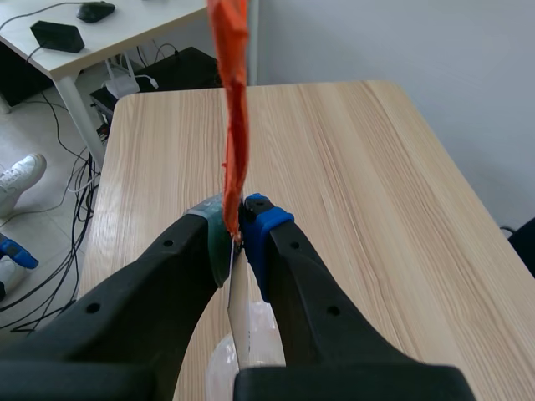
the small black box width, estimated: 5.6 cm
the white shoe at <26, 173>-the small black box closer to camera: The small black box
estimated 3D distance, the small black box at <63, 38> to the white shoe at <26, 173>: 81.7 cm
